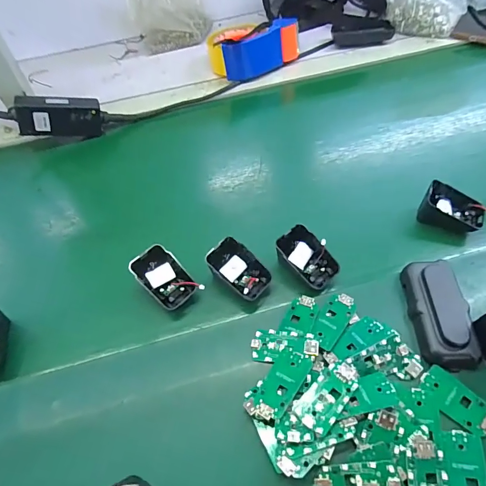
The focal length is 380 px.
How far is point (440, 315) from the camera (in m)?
0.36
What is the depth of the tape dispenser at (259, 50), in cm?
65.8
